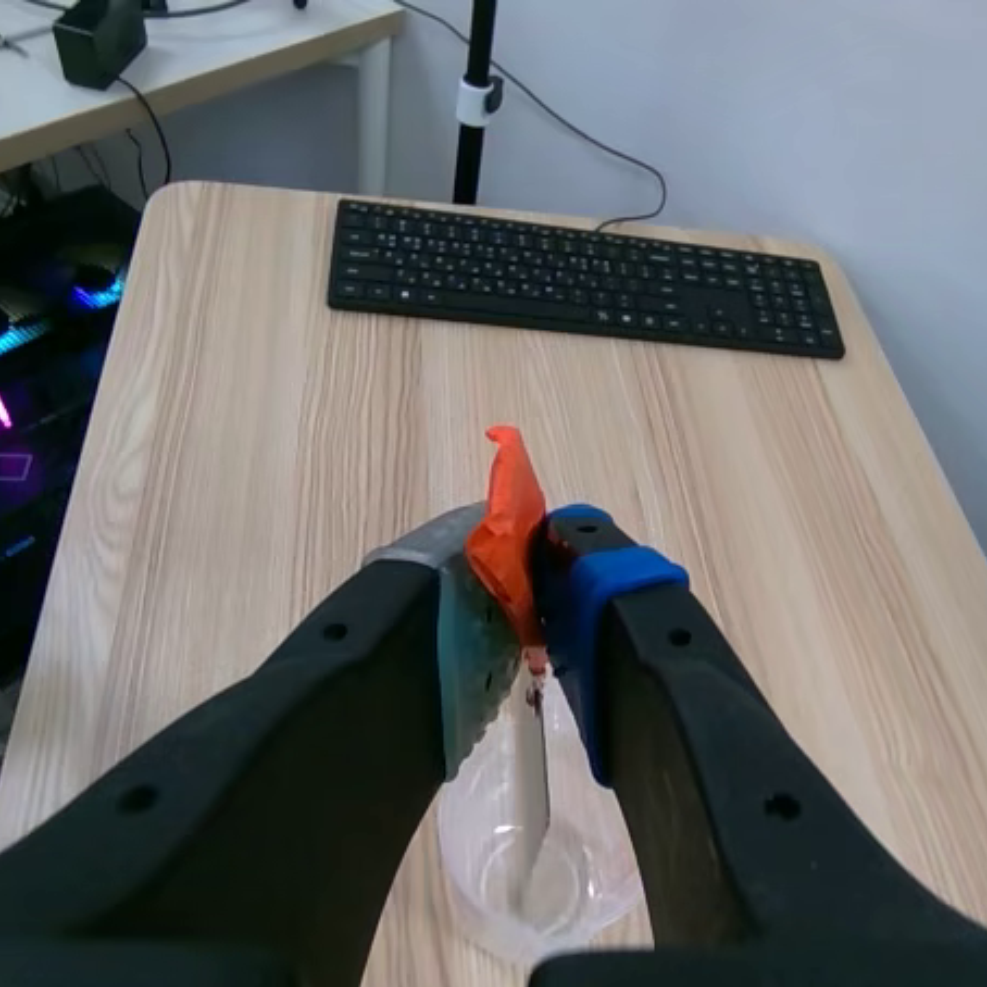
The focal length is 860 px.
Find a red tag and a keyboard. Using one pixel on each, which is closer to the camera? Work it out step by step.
Red tag: pixel (505, 494), depth ~ 11.5 cm
Keyboard: pixel (581, 277), depth ~ 68.8 cm
Depths: 11.5 < 68.8
Closer to the camera: red tag
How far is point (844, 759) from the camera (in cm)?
49.2
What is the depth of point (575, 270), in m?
0.69
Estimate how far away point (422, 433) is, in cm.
56.9
